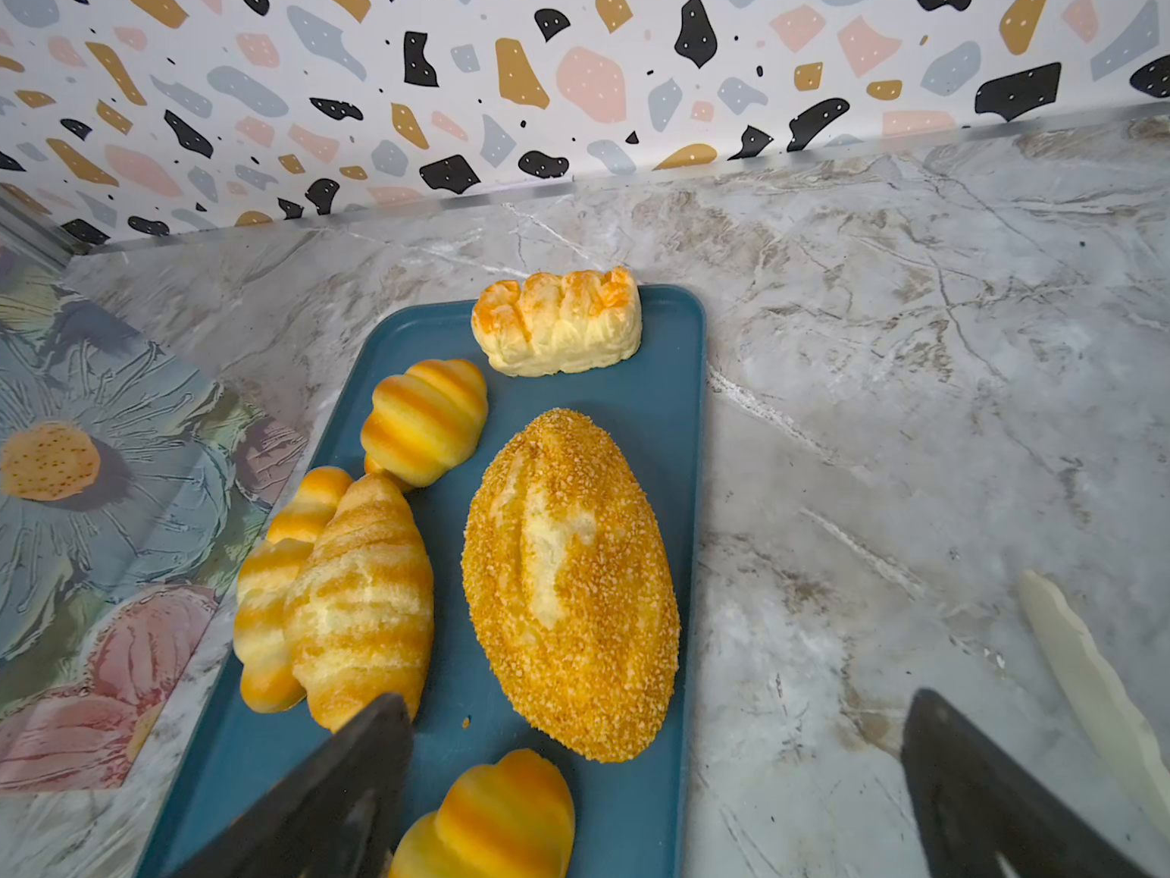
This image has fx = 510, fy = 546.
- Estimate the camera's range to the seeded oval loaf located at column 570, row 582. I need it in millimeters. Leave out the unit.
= 224
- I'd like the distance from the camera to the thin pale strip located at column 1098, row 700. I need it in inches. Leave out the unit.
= 7.6
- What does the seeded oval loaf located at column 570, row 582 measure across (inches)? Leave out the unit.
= 3.7
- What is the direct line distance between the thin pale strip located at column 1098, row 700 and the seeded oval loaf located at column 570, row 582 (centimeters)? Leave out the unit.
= 21.2
